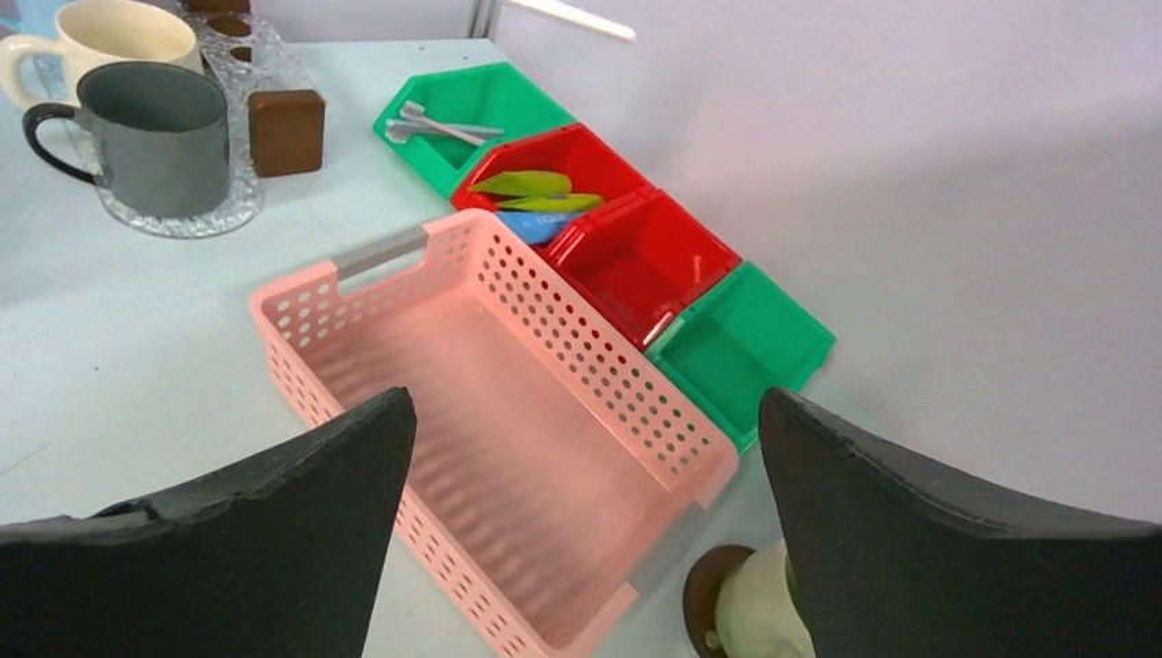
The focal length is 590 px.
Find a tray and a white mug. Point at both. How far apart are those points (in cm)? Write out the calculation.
Tray: at (570, 458), depth ≈ 46.7 cm
White mug: at (110, 30), depth ≈ 48.8 cm
Difference across the image ≈ 52.2 cm
Depth difference = 48.8 - 46.7 = 2.1 cm
Straight-line distance = sqrt(difference across the image^2 + depth difference^2) = sqrt(52.2^2 + 2.1^2) = 52.2 cm
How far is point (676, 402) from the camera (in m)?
0.45
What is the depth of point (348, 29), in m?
0.77
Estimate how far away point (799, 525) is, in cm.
12.1
